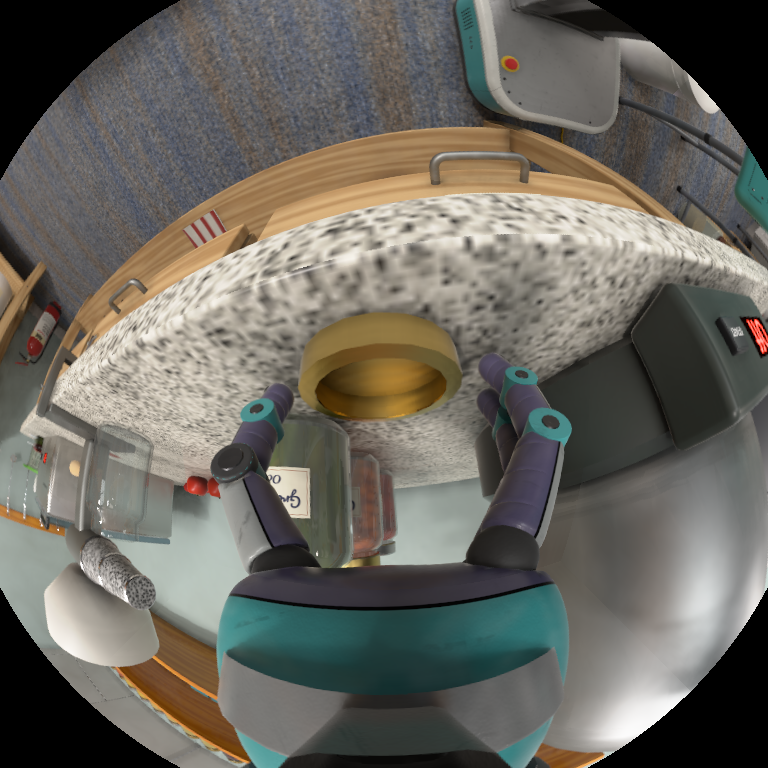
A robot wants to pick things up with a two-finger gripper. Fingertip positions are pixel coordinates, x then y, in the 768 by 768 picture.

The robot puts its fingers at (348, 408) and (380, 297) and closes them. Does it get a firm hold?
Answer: No

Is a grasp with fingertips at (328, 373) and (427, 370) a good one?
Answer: No

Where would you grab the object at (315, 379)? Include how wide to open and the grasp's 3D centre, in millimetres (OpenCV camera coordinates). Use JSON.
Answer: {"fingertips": [[284, 378], [472, 365]], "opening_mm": 90, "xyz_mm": [-2, -6, 120]}

